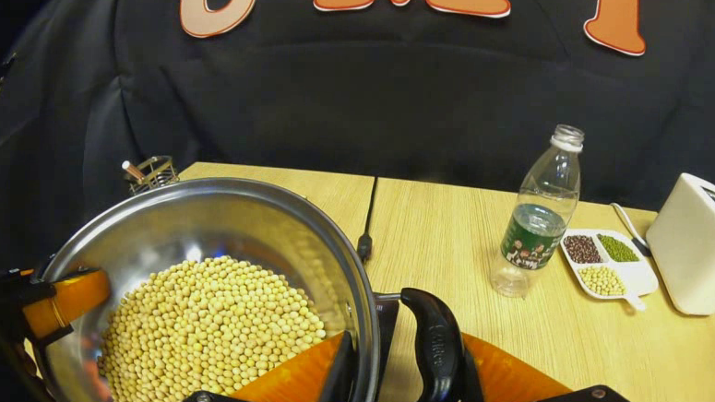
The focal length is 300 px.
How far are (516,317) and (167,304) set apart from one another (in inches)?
13.50

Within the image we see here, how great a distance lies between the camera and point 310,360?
106mm

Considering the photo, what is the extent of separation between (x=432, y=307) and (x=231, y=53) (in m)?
0.661

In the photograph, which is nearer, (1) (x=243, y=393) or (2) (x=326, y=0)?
(1) (x=243, y=393)

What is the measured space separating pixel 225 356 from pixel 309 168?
21.85 inches

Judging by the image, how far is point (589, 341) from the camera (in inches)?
8.67

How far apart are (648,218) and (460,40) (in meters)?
0.569

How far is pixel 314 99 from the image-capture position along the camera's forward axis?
1.871ft

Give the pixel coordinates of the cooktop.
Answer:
(384,330)

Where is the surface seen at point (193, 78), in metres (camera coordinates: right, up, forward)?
(-0.409, 0.334, 0.582)

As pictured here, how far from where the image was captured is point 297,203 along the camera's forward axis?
0.180 m

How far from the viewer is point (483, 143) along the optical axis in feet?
1.774

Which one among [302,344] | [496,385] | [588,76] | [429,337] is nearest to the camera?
[496,385]

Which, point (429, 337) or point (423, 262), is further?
point (423, 262)

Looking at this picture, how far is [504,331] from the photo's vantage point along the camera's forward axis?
0.260m

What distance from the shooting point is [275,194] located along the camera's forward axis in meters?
0.190

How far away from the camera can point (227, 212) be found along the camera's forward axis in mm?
210

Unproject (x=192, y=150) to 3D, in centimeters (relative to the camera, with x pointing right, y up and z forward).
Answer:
(-44.3, 15.2, 69.3)
